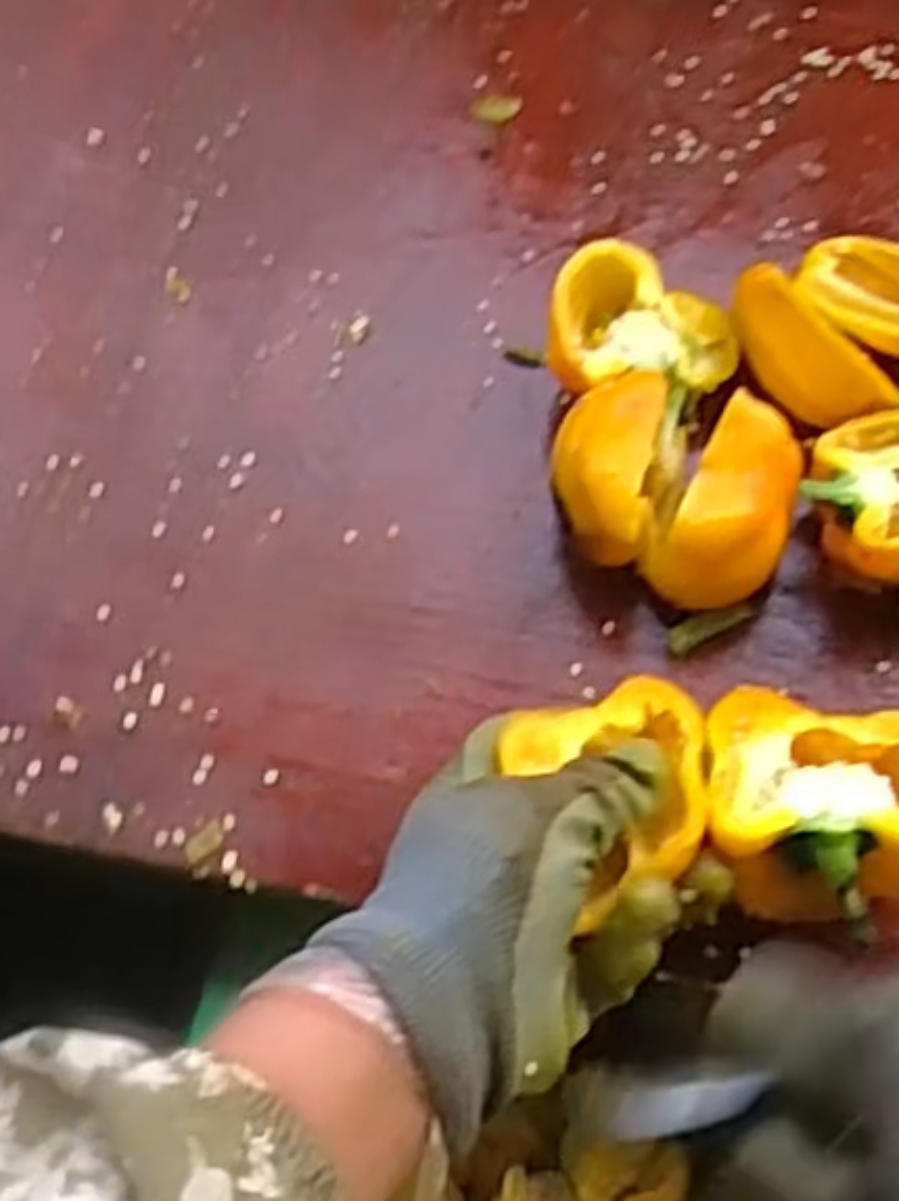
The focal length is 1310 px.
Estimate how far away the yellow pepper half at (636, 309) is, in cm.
51.2
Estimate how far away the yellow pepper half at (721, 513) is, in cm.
46.9
